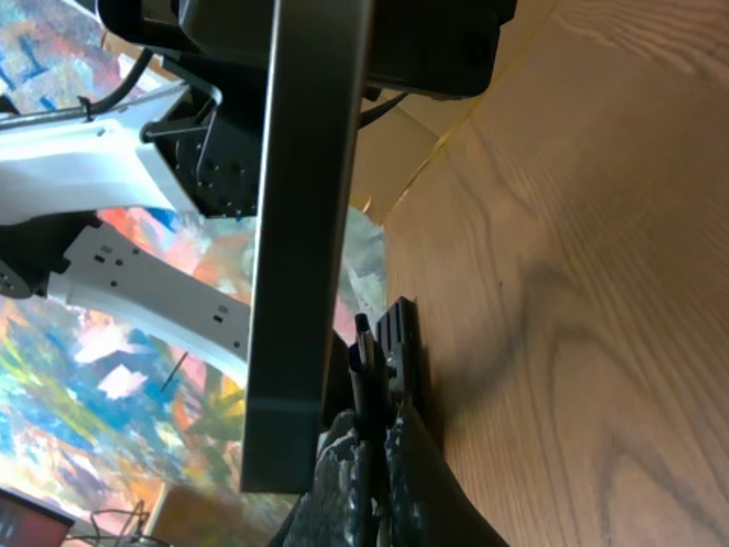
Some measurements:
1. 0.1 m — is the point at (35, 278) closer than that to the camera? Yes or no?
no
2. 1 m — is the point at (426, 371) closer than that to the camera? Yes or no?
yes
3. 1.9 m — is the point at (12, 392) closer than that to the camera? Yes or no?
yes
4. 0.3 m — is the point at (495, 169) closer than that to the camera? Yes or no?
no
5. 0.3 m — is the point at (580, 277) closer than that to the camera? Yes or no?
no
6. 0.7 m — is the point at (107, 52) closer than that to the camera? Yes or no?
no
